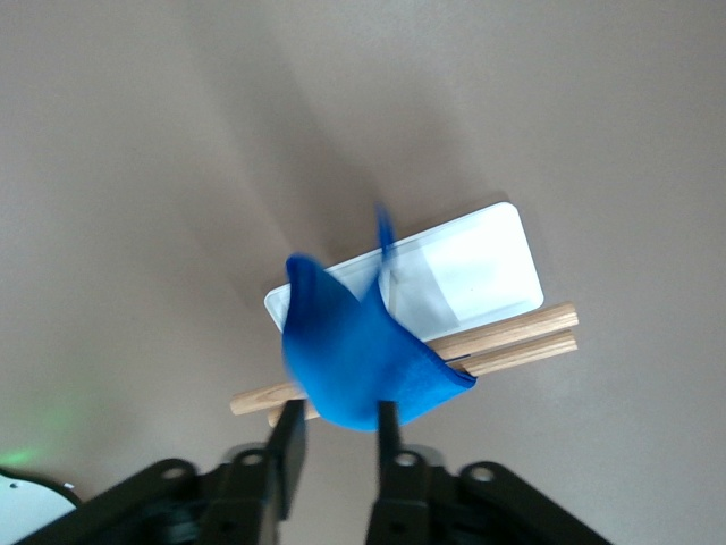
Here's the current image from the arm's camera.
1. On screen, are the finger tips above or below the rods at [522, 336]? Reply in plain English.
In the photo, the finger tips are below the rods at [522, 336].
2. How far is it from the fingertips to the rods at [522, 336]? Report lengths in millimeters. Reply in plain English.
154 mm, roughly.
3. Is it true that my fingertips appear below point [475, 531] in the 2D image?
No.
